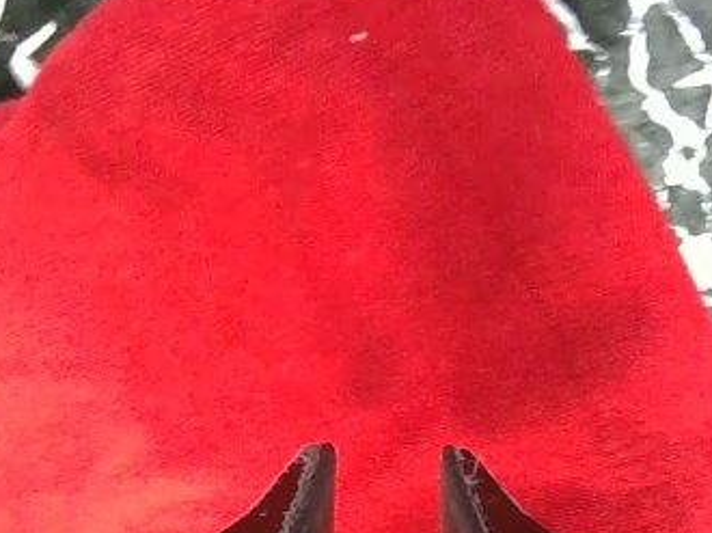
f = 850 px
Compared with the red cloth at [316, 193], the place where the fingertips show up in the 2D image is lower.
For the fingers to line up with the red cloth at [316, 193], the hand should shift 0.4in left.
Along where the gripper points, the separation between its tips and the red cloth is 1.1in.
